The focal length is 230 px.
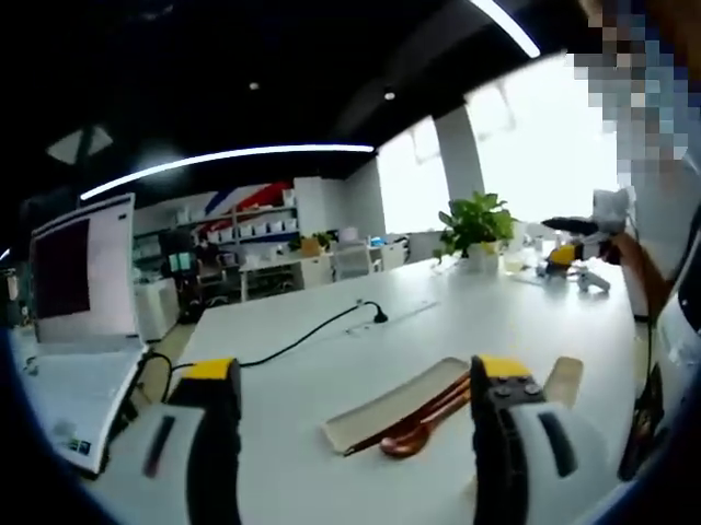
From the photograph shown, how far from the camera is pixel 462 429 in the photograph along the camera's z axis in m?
0.196

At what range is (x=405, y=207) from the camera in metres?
3.935

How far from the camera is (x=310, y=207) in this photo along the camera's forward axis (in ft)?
16.953

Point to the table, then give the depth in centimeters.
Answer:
(482,312), 52.4 centimeters

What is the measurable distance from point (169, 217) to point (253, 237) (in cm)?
210.6

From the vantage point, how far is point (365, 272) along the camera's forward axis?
9.708 feet

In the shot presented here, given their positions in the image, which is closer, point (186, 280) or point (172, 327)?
point (172, 327)

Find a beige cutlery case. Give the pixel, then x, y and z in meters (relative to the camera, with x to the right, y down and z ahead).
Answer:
(378, 406), at (0.029, 0.203, 0.273)

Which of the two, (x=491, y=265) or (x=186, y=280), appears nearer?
(x=491, y=265)

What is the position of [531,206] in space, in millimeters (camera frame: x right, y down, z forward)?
(1927, -603, 1949)

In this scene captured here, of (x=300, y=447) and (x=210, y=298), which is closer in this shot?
(x=300, y=447)

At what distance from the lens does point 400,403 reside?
0.272 meters

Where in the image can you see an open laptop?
(79,328)

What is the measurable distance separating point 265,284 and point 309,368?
401.3 cm

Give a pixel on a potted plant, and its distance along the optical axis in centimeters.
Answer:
(477, 224), 93.7 centimeters

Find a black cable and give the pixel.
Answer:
[318, 326]

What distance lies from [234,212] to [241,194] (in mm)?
490

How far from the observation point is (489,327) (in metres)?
0.436

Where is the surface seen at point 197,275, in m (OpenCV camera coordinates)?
(-3.047, 0.275, 3.610)

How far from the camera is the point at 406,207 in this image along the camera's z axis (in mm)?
3914

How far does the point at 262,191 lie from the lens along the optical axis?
4.774 m

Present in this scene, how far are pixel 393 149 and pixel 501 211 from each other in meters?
3.564
